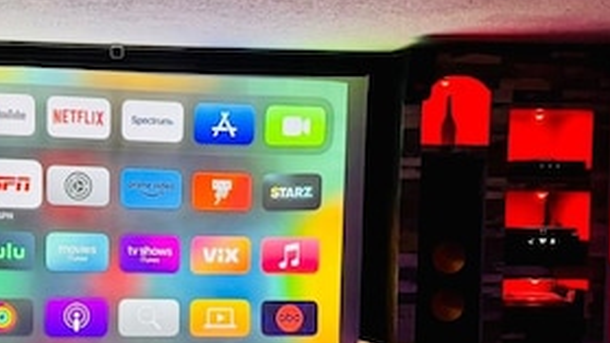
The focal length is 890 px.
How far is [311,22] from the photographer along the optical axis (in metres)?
4.38

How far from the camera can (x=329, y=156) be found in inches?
210

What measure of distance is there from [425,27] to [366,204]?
1.26 m

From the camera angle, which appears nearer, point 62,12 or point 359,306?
point 62,12

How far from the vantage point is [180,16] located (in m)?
4.22

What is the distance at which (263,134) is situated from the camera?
17.2 feet

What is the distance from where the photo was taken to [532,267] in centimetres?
518

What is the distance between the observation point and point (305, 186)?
5281 mm

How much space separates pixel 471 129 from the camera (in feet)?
17.8

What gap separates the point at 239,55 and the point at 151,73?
1.68ft

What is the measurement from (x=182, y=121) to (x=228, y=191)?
48 cm

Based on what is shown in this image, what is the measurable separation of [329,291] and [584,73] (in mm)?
1882

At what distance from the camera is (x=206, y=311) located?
5.13m

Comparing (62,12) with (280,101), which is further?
(280,101)

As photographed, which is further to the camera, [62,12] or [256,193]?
[256,193]

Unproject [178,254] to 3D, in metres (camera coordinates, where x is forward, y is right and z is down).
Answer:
(5.11, -0.74, 0.48)

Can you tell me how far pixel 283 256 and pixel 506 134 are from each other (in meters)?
1.43

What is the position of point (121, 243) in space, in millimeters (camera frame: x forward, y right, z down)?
(5030, -1055, 412)

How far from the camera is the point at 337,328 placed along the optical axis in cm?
534

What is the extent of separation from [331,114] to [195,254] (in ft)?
3.76

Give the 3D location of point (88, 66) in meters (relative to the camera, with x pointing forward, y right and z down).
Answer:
(5.00, -1.23, -0.60)
